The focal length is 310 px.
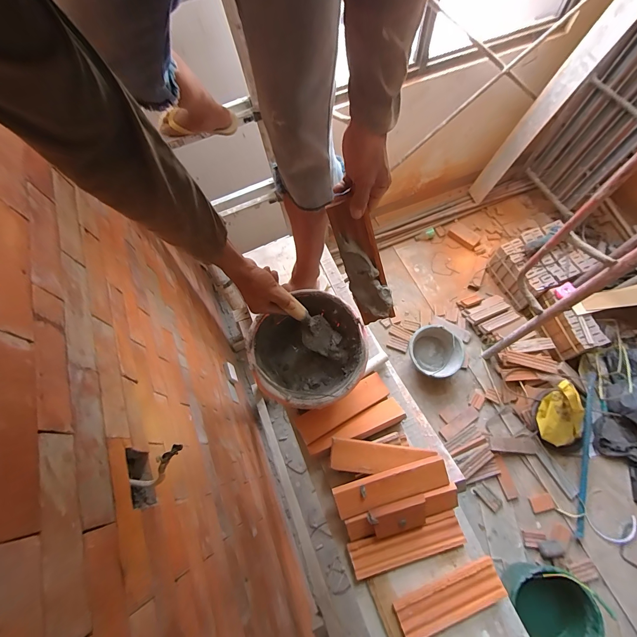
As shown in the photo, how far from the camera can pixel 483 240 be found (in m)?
2.14

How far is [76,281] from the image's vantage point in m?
0.58

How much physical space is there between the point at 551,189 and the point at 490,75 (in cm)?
99.1

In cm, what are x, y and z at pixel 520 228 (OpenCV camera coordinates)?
(136.8, -60.9, 212.6)

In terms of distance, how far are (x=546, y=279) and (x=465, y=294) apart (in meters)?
0.41

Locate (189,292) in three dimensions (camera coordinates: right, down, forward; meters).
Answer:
(-0.579, -0.117, 1.408)

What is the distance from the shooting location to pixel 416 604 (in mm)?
584

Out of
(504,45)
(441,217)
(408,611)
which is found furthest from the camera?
(441,217)

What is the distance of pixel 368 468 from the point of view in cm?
63.9

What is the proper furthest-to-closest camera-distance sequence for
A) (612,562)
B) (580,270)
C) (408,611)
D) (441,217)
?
(441,217) → (580,270) → (612,562) → (408,611)

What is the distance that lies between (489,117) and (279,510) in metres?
2.38

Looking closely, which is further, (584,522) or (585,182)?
(585,182)

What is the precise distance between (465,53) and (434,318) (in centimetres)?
126.4

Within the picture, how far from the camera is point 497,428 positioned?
5.394ft

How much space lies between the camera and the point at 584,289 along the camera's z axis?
1040mm

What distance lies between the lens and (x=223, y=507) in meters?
0.83

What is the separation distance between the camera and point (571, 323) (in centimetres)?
160.9

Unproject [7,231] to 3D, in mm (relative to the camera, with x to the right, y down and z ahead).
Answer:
(-463, -130, 467)

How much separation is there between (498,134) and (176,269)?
197.1cm

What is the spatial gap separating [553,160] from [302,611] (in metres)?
2.76

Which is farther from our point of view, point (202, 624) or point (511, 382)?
point (511, 382)

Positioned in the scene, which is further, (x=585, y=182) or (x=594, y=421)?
(x=585, y=182)

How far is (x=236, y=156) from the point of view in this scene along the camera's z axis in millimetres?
1376
